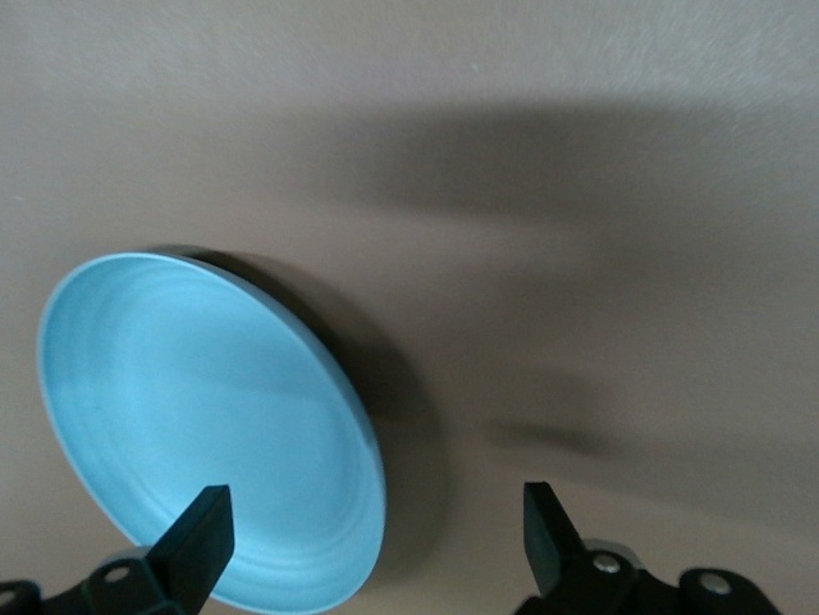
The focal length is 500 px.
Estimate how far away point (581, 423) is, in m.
0.185
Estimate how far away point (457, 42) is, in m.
0.154
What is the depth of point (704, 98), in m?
0.137
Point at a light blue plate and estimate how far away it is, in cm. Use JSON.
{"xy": [183, 383], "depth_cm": 25.4}
